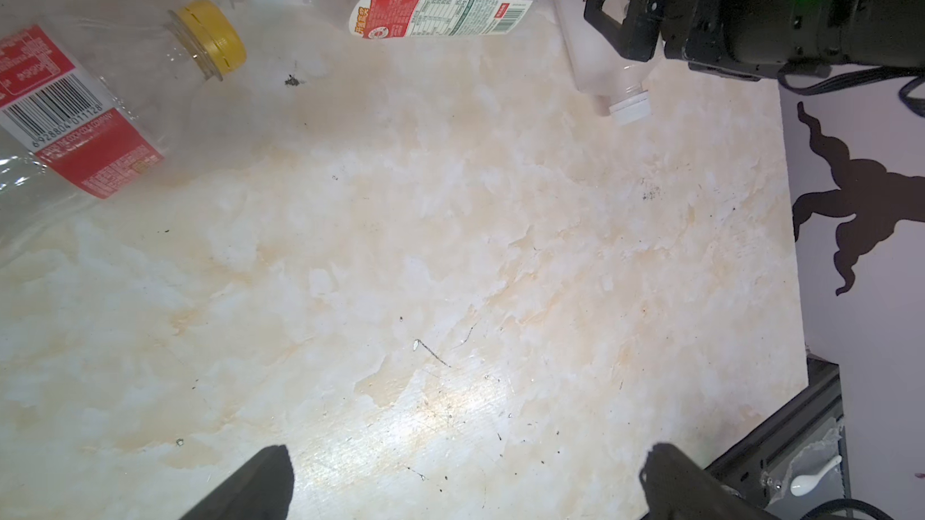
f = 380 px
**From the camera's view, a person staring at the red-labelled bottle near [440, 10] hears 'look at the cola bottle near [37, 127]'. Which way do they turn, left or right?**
Left.

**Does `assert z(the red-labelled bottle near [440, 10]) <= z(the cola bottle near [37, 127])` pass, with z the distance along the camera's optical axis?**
No.

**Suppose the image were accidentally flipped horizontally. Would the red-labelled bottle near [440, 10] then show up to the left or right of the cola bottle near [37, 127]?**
Left.

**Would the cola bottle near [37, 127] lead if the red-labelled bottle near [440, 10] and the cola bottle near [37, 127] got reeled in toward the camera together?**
Yes.

